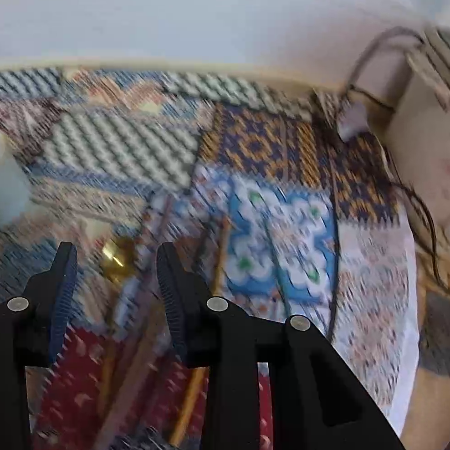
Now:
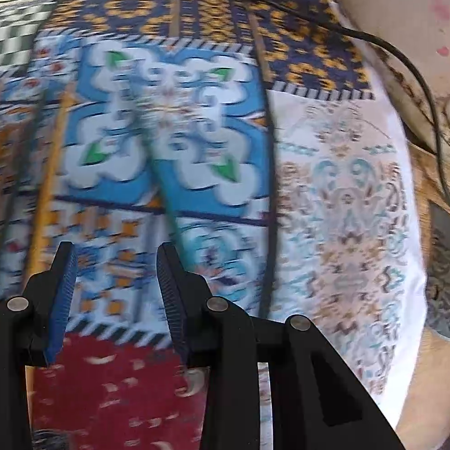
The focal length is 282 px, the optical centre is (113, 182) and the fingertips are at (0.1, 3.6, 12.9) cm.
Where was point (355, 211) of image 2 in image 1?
[377, 297]
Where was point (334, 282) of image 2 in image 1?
[363, 338]
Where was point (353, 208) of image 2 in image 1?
[376, 295]
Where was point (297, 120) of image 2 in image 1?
[352, 242]
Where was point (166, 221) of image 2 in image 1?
[282, 306]
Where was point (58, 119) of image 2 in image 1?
[222, 238]
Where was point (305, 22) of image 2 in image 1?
[364, 167]
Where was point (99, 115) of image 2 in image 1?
[245, 236]
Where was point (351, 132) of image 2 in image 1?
[382, 248]
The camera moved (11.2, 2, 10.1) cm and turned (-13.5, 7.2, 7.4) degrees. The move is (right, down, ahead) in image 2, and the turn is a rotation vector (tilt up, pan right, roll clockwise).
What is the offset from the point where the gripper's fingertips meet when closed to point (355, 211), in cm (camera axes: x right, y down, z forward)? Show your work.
Same point in image 1: (377, 297)
Lens distortion: too large to triangulate
Depth ≈ 12.4 cm
Right of the camera ≈ 14.8 cm
Down from the camera ≈ 1.8 cm
Offset = (right, down, depth) - fingertips = (14.8, 1.8, 12.4) - (0.1, 3.6, 12.9) = (14.7, -1.8, -0.5) cm
Between the fingers? no
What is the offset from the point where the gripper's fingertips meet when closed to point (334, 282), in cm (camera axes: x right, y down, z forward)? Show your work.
Same point in image 1: (363, 338)
Lens distortion: too large to triangulate
Depth ≈ 11.7 cm
Right of the camera ≈ 12.7 cm
Down from the camera ≈ 5.8 cm
Offset = (right, down, depth) - fingertips = (12.7, 5.8, 11.7) - (0.1, 3.6, 12.9) = (12.6, 2.2, -1.2) cm
Between the fingers? no
